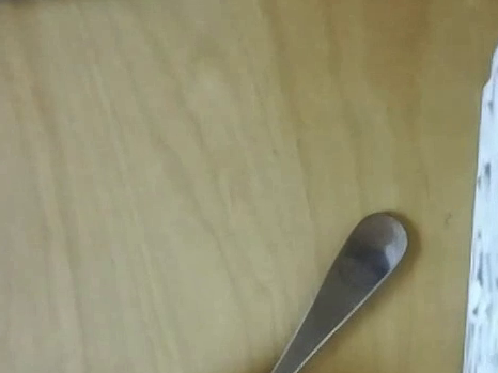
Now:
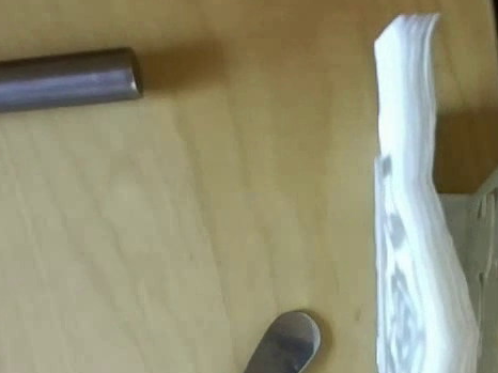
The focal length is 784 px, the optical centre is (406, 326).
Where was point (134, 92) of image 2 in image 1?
out of view
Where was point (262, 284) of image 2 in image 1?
[348, 184]
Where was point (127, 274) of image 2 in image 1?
[209, 168]
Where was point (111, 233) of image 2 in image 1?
[193, 124]
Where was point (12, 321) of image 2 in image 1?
[91, 213]
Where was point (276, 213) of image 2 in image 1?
[365, 107]
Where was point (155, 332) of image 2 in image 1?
[236, 231]
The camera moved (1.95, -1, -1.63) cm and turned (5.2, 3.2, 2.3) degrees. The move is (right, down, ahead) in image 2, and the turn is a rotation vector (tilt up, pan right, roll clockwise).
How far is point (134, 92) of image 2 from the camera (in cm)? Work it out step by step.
In image 1: out of view, so can't triangulate
Estimated depth: about 33.5 cm
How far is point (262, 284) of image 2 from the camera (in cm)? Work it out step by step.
In image 1: (348, 184)
Lens distortion: small
Corrected for the turn = (348, 184) rotated by (-5.2, -3.2, -2.3) degrees = (300, 259)
Disparity in x = 300 - 262 = 38 px
Pixels from centre = 300 - 406 = -106 px
Depth = (focal length * move right - pixels from centre * move ahead) / disparity = (784 * 1.95 - (-106) * (-1.63)) / 38 = (1528.8 - 172.78) / 38 = 1356.02 / 38 = 35.7 cm
